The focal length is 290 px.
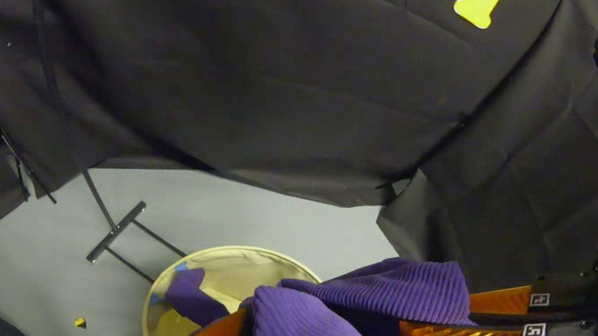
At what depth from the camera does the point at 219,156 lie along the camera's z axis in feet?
2.774

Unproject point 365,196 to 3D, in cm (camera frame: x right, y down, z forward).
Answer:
(24.1, 11.5, 99.3)

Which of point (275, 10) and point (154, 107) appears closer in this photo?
point (275, 10)

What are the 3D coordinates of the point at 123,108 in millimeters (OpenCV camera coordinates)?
(-487, -200, 674)

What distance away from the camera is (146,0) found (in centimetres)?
44.5

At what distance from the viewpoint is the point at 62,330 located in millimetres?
535

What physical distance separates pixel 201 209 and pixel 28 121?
27.72 inches

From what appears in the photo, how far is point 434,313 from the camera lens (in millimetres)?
111

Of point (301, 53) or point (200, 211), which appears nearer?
point (301, 53)

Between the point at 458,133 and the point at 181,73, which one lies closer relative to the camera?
the point at 181,73

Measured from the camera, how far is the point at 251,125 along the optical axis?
0.752 meters

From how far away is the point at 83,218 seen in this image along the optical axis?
2.701ft

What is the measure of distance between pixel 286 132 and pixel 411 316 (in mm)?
695

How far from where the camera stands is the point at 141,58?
0.558m

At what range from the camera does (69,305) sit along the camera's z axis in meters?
0.606

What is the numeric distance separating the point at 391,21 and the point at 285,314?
25.62 inches

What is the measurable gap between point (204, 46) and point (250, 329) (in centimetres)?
62.6
